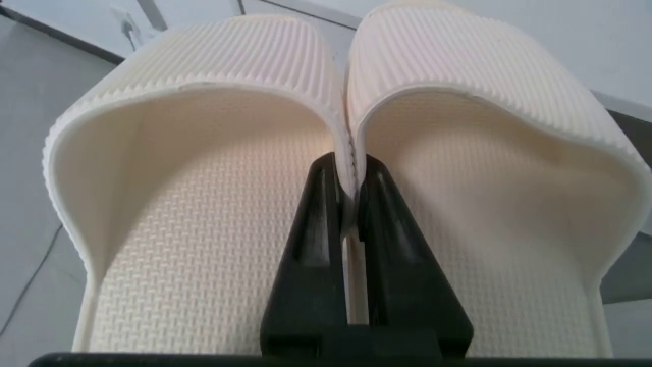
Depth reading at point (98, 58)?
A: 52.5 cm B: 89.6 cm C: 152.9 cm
B
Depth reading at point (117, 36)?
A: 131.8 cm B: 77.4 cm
B
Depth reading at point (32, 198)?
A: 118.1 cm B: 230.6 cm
A
